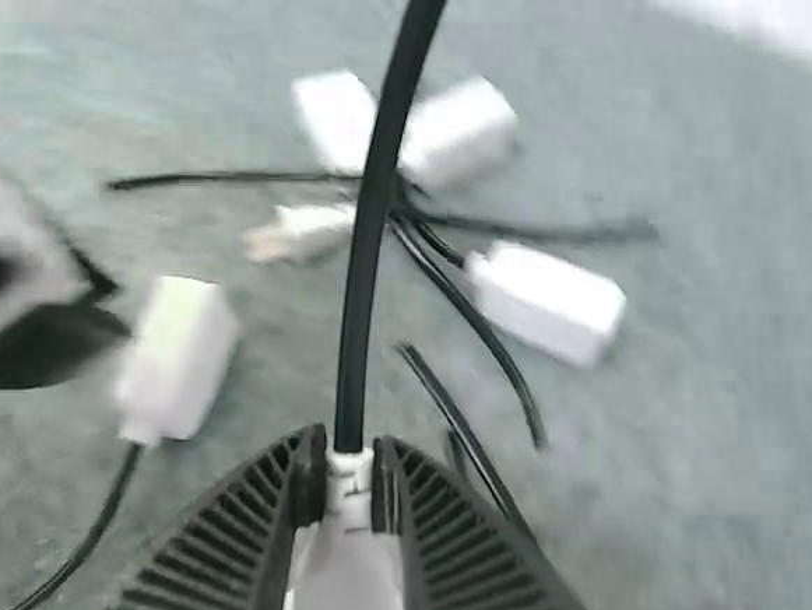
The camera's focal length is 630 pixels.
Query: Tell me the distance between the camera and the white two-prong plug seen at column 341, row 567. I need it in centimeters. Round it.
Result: 13cm, roughly.
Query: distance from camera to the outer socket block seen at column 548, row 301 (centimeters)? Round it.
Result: About 24cm.
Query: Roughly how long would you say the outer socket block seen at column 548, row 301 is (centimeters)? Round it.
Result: around 6cm
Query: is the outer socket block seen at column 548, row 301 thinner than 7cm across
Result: Yes
